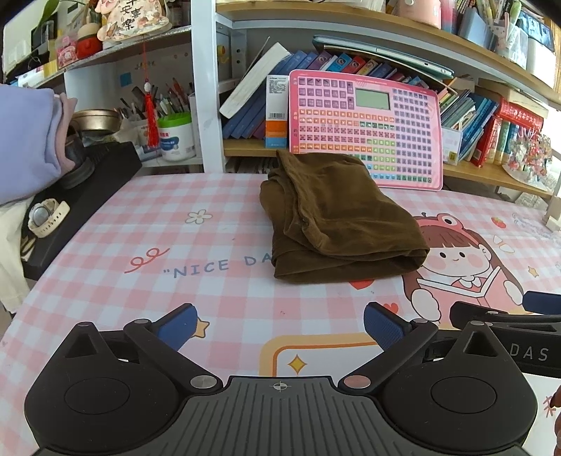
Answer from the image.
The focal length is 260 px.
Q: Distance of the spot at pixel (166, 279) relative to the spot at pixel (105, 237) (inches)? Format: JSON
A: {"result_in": 5.9}
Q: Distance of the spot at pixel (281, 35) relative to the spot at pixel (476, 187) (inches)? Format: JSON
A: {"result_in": 24.4}
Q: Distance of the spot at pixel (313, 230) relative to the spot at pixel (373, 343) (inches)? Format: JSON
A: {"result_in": 4.7}
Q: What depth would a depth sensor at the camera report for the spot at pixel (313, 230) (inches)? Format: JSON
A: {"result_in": 9.6}
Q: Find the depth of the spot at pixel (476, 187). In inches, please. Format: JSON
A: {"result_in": 19.2}
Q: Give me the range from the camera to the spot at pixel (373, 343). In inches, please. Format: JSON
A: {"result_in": 8.2}
